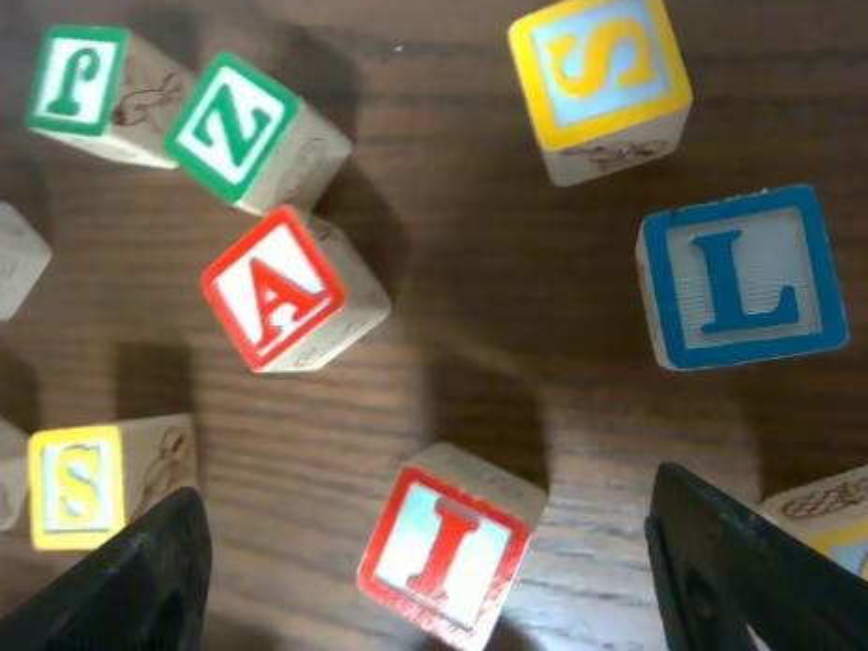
1. A point one quarter of the way from the light-wood cube located at (462, 511) toward the green-lettered cube located at (255, 143) lies on which side of the light-wood cube located at (462, 511), right or left?
[A] left
[B] right
A
2. Treating the image as a 2D array with row 0 at the bottom, is the light-wood cube located at (462, 511) in a lower-numbered row than the green-lettered cube located at (255, 143)?
[A] no
[B] yes
B
3. Making a two-panel strip of the light-wood cube located at (462, 511) and the green-lettered cube located at (255, 143) arranged as they are in the photo, which panel goes on the right, the light-wood cube located at (462, 511) or the green-lettered cube located at (255, 143)?
[A] the light-wood cube
[B] the green-lettered cube
A
